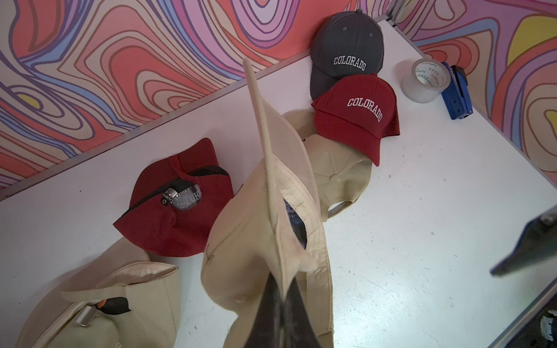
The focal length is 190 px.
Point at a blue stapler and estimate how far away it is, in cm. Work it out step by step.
Pixel: (455, 90)
Opposite edges: (449, 66), (461, 118)
Apparent size = sqrt((461 - 449)^2 + (118 - 66)^2) = 53 px
Real size: about 13.9 cm
Depth = focal length * real size / apparent size = 190 * 13.9 / 53 = 49.8 cm
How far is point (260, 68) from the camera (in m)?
0.56
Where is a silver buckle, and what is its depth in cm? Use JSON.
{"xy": [169, 194], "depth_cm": 37.4}
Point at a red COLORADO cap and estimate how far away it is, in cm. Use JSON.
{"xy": [356, 118], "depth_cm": 40.3}
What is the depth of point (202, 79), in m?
0.49
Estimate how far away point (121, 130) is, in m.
0.47
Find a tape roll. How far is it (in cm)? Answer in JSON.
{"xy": [422, 81], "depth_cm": 50.4}
